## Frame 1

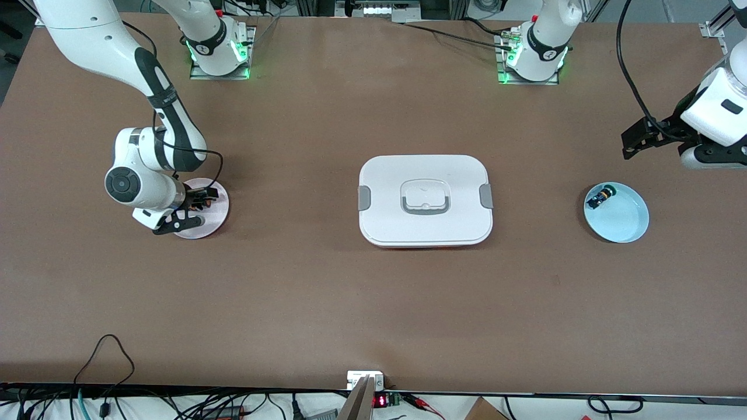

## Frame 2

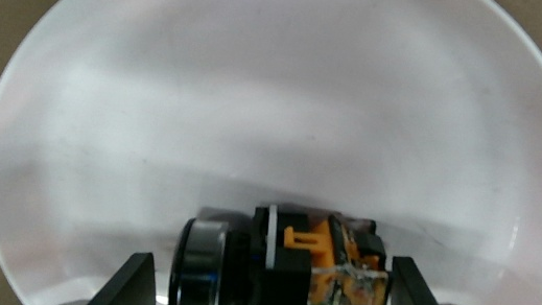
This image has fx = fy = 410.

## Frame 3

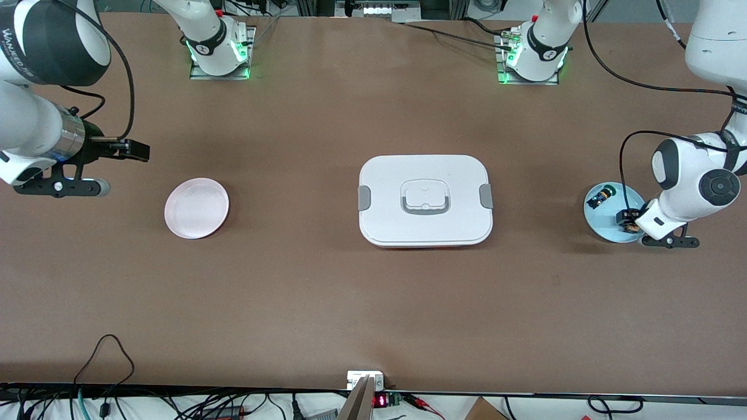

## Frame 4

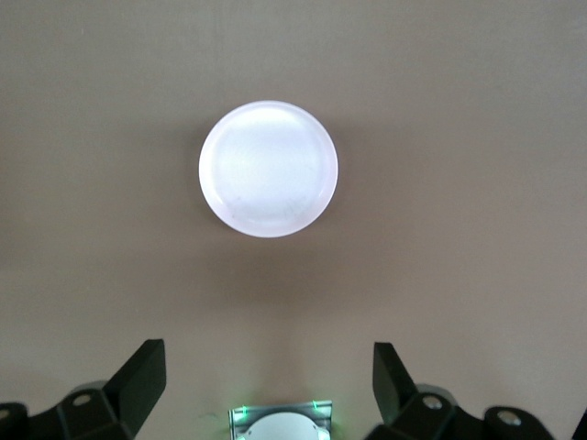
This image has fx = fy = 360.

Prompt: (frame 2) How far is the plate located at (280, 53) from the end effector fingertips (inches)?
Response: 3.5 inches.

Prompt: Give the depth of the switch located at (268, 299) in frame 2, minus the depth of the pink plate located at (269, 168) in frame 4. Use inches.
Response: -14.5 inches.

